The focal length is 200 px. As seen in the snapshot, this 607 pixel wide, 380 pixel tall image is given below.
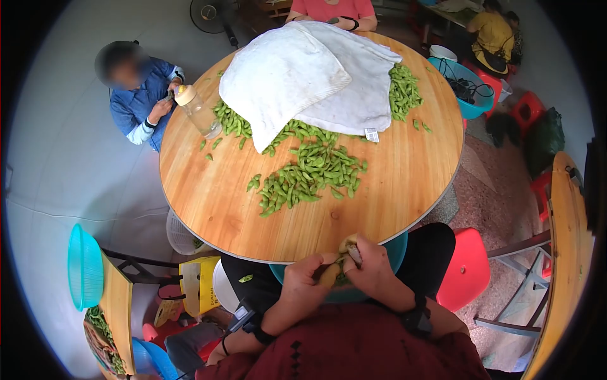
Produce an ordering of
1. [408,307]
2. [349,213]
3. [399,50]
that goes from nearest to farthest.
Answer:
[408,307]
[349,213]
[399,50]

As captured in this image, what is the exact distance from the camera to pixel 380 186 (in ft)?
1.311

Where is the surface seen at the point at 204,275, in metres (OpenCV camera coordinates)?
(-0.451, 0.405, 0.745)

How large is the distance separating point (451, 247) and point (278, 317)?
1.657 feet

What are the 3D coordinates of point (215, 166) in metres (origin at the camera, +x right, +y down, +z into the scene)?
(-0.245, -0.055, 0.505)

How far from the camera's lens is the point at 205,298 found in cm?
73.0

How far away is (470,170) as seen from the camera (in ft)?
3.484

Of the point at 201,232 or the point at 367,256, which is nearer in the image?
the point at 367,256

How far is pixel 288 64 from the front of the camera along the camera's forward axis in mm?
379

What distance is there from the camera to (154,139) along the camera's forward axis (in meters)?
0.839

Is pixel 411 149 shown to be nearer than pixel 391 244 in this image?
Yes

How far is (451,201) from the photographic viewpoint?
1.016 m

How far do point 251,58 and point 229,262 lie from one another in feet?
1.873

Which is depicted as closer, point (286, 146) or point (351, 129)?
point (351, 129)

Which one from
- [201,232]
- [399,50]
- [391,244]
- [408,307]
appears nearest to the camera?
[408,307]

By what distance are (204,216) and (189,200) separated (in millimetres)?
79

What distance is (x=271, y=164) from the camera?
0.473 m

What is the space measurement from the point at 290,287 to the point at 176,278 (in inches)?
31.35

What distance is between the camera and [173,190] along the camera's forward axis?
0.505 metres

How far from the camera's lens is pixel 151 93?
2.256 feet

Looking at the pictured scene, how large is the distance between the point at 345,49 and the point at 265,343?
63.4cm

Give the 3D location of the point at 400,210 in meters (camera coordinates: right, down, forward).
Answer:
(0.205, 0.049, 0.370)

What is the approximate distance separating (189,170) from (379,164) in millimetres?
532
